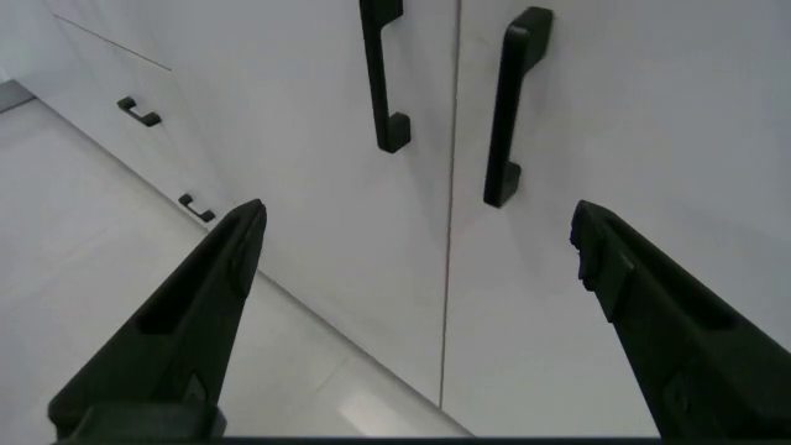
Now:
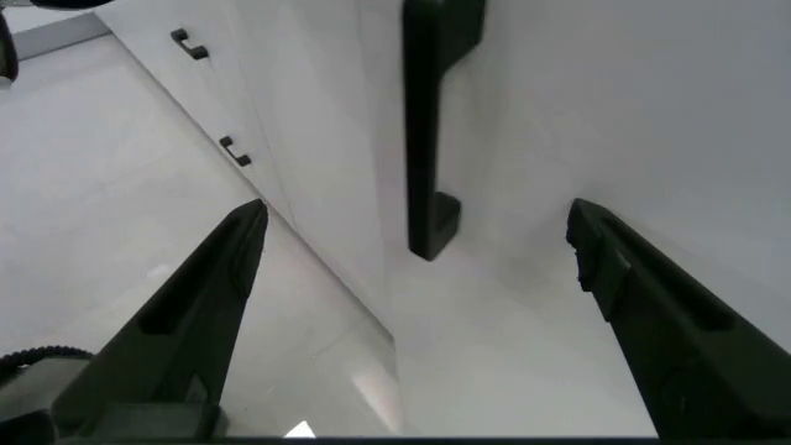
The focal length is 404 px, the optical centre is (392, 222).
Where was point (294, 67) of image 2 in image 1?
[263, 133]
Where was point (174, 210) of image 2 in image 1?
[138, 275]
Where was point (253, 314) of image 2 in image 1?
[240, 369]
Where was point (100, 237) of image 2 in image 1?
[60, 316]
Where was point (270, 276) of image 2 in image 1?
[250, 327]
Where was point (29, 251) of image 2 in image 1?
out of view
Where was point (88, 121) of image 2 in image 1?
[25, 194]
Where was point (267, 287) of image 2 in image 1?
[250, 338]
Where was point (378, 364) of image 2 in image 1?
[375, 396]
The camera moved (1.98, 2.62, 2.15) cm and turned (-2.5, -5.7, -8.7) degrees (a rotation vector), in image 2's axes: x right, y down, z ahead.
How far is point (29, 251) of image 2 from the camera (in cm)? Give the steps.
Match in image 1: out of view, so can't triangulate
Depth ≈ 92.0 cm
